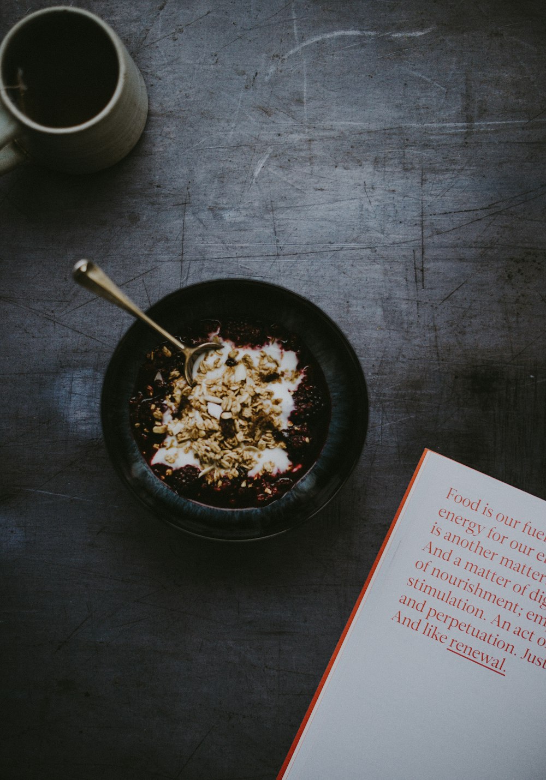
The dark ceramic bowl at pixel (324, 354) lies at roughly 413 millimetres from the camera.
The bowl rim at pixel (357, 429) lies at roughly 403 millimetres from the camera.
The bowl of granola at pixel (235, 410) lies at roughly 405 millimetres from the camera.
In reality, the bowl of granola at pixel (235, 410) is 174 millimetres wide.
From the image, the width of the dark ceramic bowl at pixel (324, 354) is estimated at 174 millimetres.
